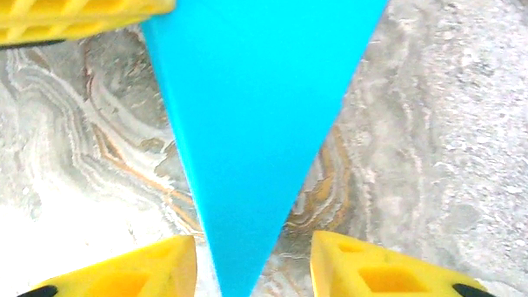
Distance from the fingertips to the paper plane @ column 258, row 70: 2.6 inches.
